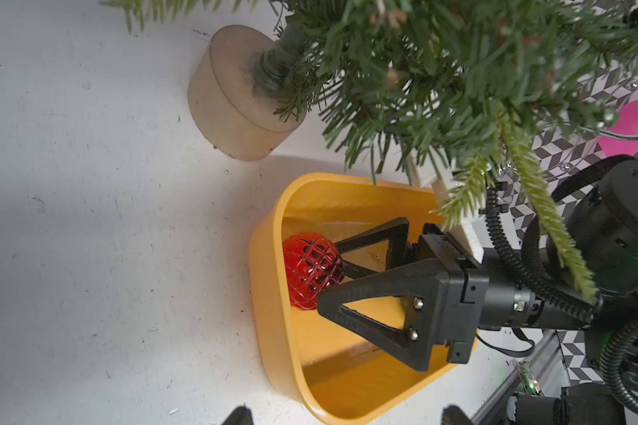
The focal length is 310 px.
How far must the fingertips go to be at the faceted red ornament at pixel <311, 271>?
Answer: 13.5 centimetres
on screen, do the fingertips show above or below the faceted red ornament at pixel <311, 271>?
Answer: below
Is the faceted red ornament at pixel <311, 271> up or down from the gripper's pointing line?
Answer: down
